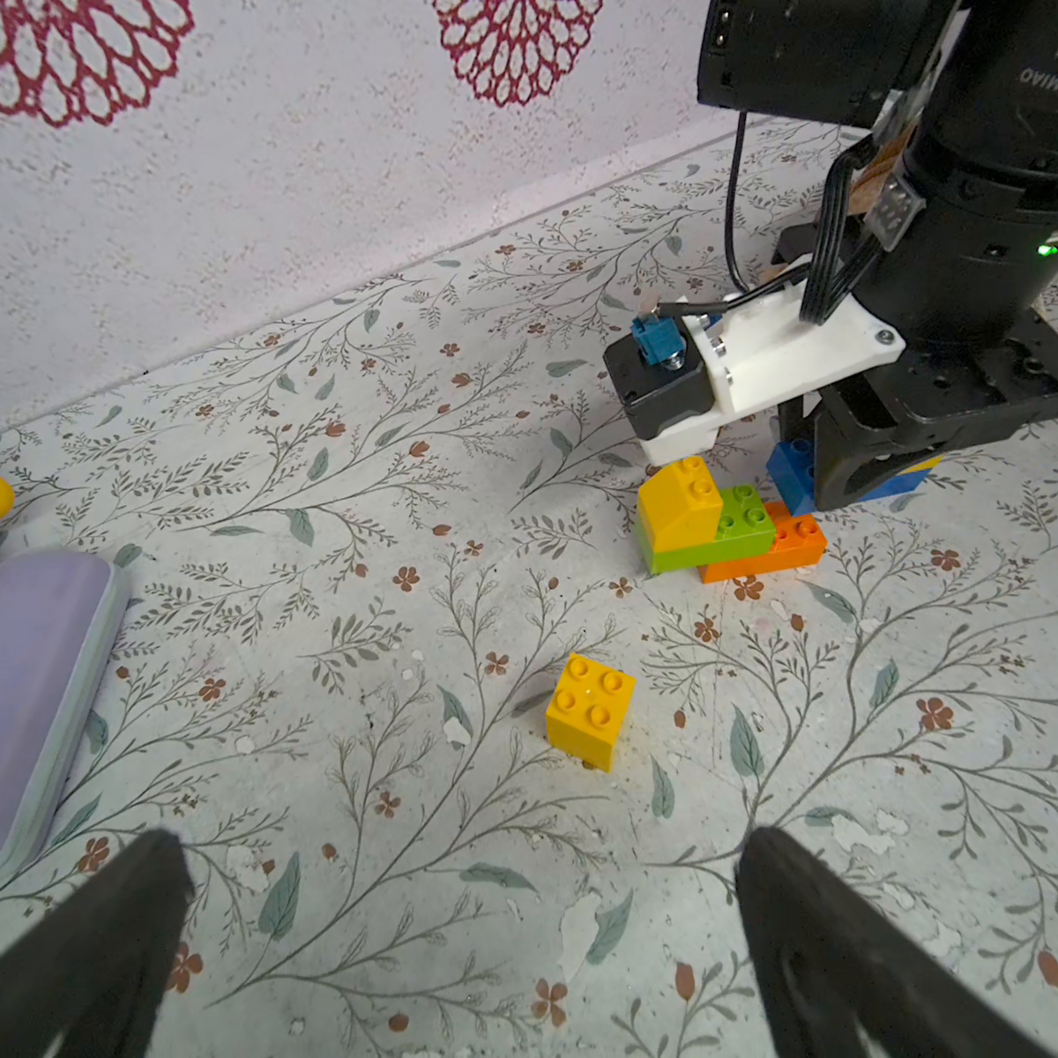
Is the horizontal gap from the lime green brick at pixel (743, 526) to the left edge bigger than half the image width?
1: no
2: yes
Answer: 2: yes
Suppose the photo is turned upside down. Does the yellow brick at pixel (591, 696) end up nearer the bottom than the lime green brick at pixel (743, 526)?
1: no
2: yes
Answer: 1: no
Which would survive longer if the image were gradually cropped from the right: the orange brick at pixel (802, 541) or the yellow brick at pixel (591, 696)?
1: the yellow brick
2: the orange brick
Answer: 1: the yellow brick
Someone behind the camera is looking at the yellow brick at pixel (591, 696). Which way should they turn their head to see the orange brick at pixel (802, 541), right or left?
1: right
2: left
Answer: 1: right
If the robot collected items in top-down order as shown in the photo, which of the lime green brick at pixel (743, 526) or the yellow brick at pixel (591, 696) would be collected earlier?
1: the lime green brick
2: the yellow brick
Answer: 1: the lime green brick
